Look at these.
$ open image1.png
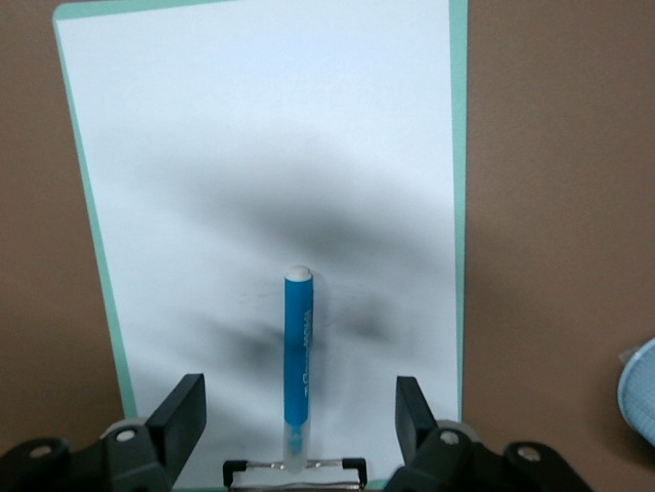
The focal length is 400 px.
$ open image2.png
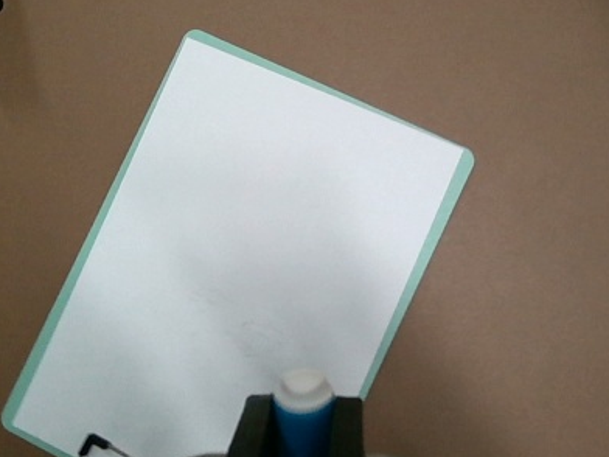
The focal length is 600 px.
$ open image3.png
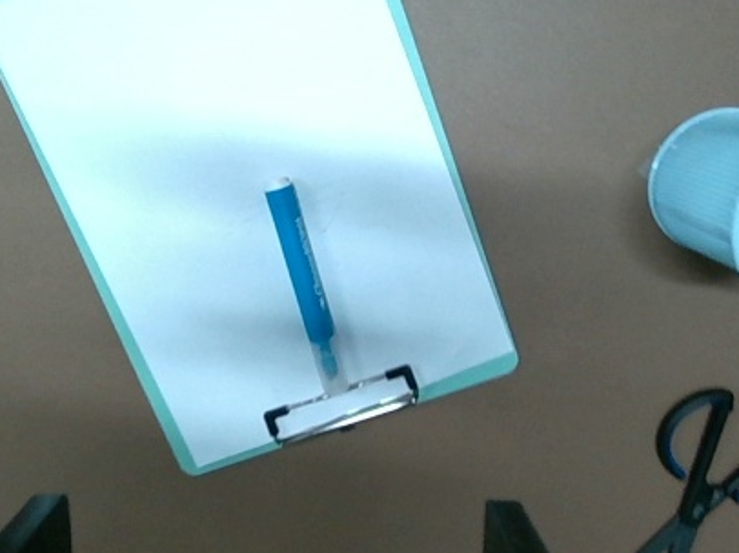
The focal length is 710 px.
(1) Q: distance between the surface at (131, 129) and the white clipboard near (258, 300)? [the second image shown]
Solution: about 15.2 cm
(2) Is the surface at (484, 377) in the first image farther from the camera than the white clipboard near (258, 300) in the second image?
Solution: nope
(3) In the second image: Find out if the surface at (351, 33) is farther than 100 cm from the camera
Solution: nope
